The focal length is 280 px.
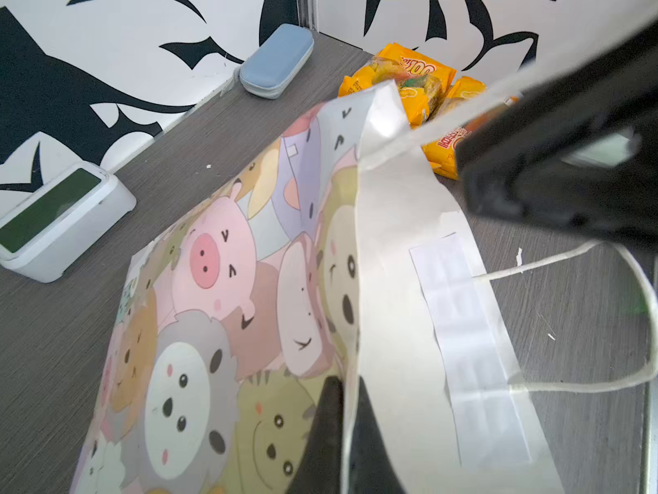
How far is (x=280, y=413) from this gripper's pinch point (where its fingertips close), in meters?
0.027

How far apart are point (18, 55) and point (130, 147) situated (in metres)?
0.148

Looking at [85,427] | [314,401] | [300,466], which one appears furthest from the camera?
[85,427]

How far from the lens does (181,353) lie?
0.507 ft

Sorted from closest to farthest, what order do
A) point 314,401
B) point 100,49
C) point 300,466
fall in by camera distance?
1. point 300,466
2. point 314,401
3. point 100,49

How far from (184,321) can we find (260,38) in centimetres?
60.6

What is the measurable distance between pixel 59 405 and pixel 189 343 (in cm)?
25.2

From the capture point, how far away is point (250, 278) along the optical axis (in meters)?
0.142

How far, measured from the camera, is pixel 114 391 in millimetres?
186

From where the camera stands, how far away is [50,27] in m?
0.327

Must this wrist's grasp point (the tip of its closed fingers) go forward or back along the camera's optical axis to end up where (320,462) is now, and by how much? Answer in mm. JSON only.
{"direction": "back", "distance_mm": 34}

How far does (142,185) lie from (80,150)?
0.318ft

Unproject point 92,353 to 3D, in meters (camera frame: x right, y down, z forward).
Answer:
(-0.250, 0.105, 0.309)

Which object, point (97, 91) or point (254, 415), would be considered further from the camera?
point (97, 91)

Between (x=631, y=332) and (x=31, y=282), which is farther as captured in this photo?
(x=31, y=282)

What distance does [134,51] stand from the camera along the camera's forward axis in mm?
403

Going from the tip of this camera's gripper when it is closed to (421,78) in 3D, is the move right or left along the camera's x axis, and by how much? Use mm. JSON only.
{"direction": "right", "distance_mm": 145}

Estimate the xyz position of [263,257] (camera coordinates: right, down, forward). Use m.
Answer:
(-0.032, 0.005, 0.140)

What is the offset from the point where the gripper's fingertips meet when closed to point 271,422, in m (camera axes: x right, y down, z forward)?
(-0.026, 0.016, 0.014)

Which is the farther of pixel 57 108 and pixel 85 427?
pixel 57 108

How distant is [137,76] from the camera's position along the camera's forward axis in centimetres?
42.0

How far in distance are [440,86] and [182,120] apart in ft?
1.396

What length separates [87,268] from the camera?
35.3 cm

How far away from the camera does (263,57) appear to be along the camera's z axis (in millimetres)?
486

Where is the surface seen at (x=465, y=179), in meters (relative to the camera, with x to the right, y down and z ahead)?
(0.044, -0.020, 0.086)

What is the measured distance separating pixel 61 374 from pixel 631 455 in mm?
568

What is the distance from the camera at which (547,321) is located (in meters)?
0.312
